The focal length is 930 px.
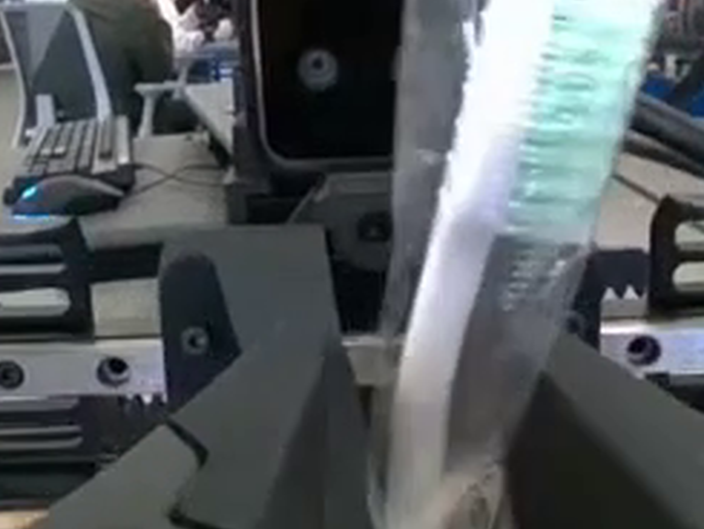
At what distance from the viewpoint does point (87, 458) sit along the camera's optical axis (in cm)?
19.4

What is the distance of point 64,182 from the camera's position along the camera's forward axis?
105.4cm

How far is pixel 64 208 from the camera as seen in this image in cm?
103.7

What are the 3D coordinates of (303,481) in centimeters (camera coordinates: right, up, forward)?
(-0.4, -1.9, 8.2)

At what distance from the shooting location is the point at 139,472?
0.069 m

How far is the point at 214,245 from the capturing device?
0.166 metres

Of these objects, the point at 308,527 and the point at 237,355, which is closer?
the point at 308,527

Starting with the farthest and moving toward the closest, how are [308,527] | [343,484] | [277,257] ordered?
[277,257]
[343,484]
[308,527]

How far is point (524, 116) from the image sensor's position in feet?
0.258

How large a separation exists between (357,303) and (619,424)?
0.363 ft

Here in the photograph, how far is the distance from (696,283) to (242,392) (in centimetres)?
13.4

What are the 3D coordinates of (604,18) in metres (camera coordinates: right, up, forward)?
(0.021, 0.020, 0.076)

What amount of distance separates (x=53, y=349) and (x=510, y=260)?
125mm

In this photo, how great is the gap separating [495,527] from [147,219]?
95.1cm

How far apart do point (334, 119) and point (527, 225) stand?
119 millimetres

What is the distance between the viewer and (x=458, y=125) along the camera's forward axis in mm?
82

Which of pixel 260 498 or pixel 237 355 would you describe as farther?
pixel 237 355

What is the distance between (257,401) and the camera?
81mm

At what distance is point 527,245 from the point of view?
3.29 inches

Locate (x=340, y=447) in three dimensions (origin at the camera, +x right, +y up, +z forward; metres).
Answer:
(-0.002, -0.025, 0.130)

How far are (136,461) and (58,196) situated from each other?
1.020m

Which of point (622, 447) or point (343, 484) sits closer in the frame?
point (622, 447)

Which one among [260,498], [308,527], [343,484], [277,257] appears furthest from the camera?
[277,257]
